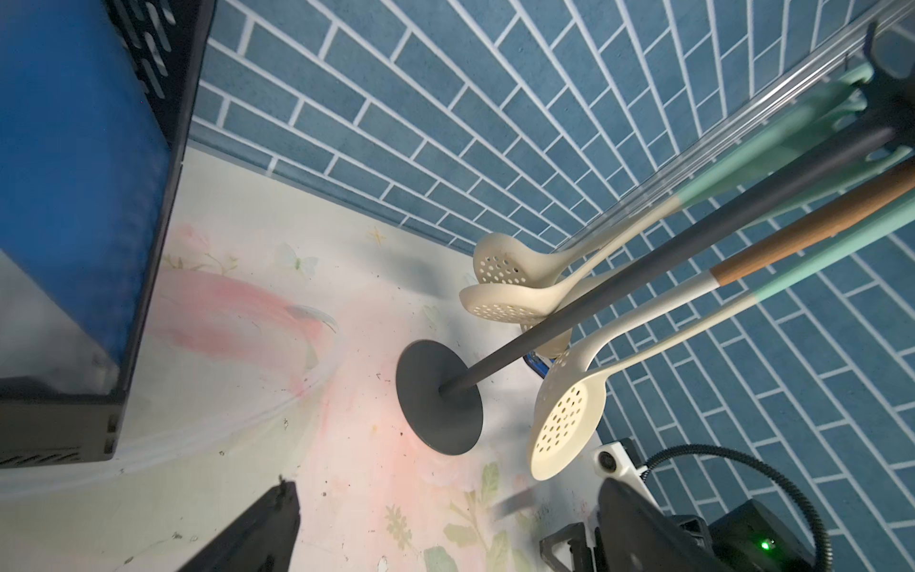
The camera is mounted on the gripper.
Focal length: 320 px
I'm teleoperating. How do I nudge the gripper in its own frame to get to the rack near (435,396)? 1.4 cm to the left, then 18.3 cm down, then 24.2 cm forward
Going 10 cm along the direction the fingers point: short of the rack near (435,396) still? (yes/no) Yes
